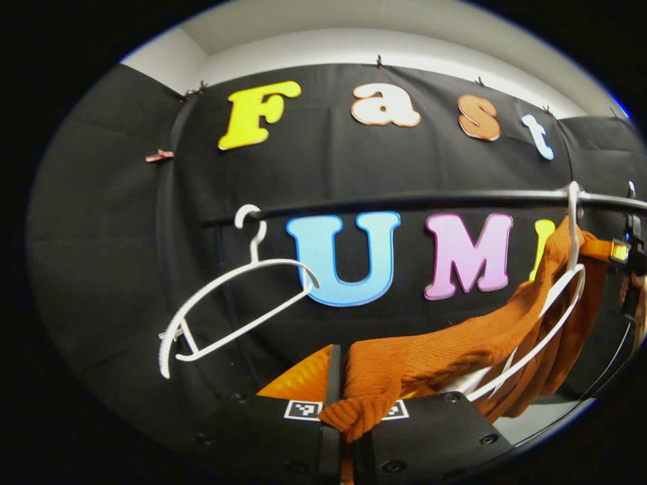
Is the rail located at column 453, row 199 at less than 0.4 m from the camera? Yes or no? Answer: yes
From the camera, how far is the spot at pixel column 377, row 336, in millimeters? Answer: Its depth is about 632 mm.
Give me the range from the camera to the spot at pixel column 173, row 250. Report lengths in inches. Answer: Estimated at 26.9 in.
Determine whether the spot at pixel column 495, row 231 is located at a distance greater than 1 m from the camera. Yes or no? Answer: no
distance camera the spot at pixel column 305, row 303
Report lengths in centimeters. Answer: Close to 64.0 cm.
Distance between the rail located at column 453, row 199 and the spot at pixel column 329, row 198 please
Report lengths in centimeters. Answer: Looks like 47.6 cm.
